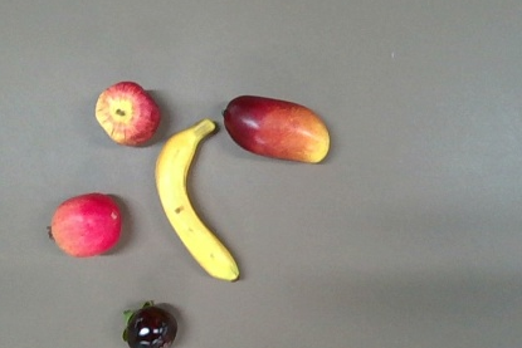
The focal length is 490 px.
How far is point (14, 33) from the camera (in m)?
0.60
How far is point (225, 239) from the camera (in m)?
0.59
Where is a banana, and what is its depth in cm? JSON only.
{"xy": [204, 246], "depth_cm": 56.3}
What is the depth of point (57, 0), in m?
0.59
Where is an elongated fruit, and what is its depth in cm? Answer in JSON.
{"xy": [268, 127], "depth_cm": 52.4}
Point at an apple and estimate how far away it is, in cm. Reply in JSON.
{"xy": [126, 112], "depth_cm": 53.1}
